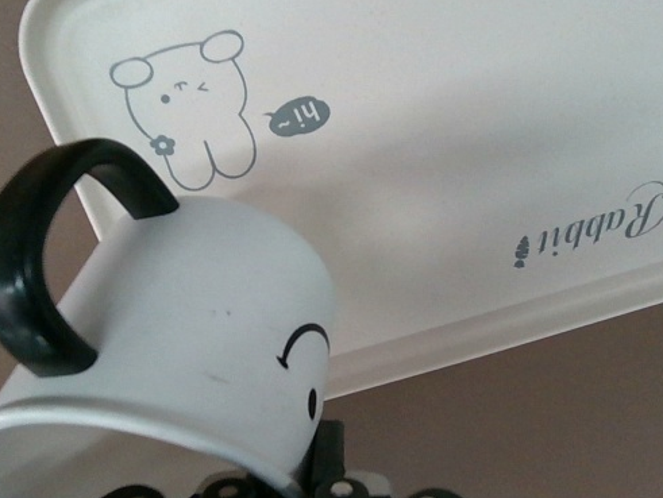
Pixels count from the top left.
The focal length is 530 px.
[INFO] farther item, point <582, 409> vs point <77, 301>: point <582, 409>
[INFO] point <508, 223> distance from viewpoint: 26.0 cm
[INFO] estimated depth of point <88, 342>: 11.3 cm
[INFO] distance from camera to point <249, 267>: 14.1 cm
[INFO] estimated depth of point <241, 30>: 22.5 cm
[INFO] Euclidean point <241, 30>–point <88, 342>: 16.0 cm
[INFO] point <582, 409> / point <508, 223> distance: 12.7 cm
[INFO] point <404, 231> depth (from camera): 25.8 cm
